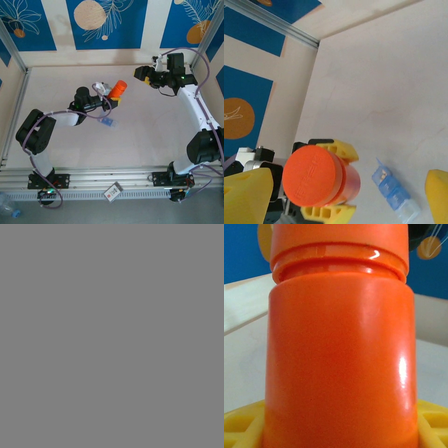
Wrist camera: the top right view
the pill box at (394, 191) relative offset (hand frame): Right 9.3 cm, down 23.6 cm, forward 18.9 cm.
